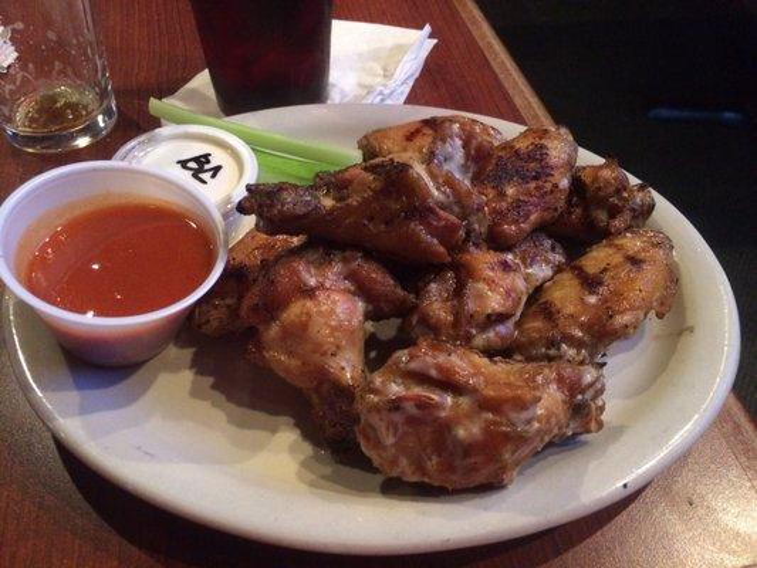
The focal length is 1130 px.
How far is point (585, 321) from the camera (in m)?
0.387
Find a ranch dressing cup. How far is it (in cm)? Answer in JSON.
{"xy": [200, 165], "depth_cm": 46.0}
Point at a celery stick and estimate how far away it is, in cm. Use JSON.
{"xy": [262, 137], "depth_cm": 47.3}
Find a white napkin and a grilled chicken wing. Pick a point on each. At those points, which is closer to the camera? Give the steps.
White napkin: at (350, 66), depth: about 54.7 cm
Grilled chicken wing: at (470, 412), depth: about 34.8 cm
Compare the depths: 34.8 < 54.7
Closer: grilled chicken wing
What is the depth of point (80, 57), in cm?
50.8
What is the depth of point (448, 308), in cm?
38.4
